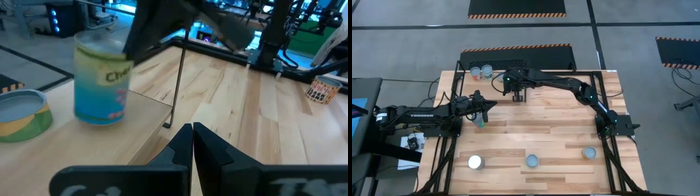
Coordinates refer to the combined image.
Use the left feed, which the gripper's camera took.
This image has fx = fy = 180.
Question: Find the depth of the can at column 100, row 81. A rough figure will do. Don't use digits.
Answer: Twenty centimetres

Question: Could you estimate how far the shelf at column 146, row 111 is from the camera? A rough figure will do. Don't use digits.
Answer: Twenty-nine centimetres

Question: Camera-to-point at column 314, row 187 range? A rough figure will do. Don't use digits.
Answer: Four centimetres

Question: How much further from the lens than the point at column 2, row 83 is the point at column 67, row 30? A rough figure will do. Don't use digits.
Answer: One hundred fourteen centimetres

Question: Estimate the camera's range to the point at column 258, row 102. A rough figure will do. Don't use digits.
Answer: Forty-five centimetres

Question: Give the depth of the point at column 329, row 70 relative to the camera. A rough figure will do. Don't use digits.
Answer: Fifty-six centimetres

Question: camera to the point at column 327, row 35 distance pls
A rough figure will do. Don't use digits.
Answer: Two hundred eighty-six centimetres

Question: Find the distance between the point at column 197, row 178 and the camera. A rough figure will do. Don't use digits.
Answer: Twenty-five centimetres

